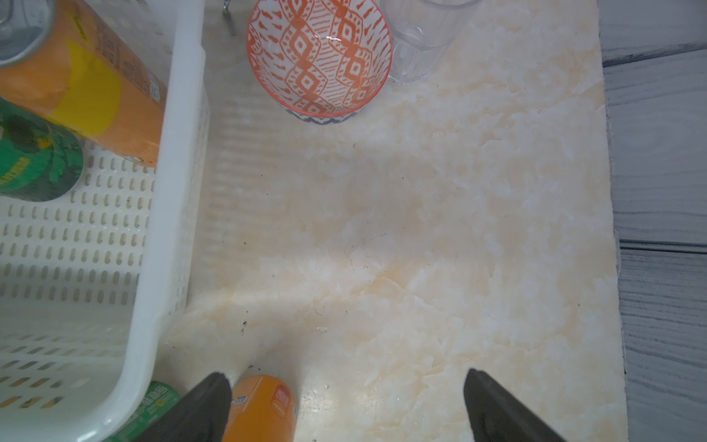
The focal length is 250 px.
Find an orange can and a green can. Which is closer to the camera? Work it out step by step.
Orange can: pixel (72, 74), depth ≈ 12.6 cm
Green can: pixel (57, 163), depth ≈ 19.3 cm
Comparison: 12.6 < 19.3
Answer: orange can
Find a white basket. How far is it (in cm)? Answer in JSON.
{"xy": [82, 319], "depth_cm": 20.4}
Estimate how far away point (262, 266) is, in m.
0.23
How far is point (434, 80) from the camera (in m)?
0.26
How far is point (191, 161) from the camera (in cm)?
13.4
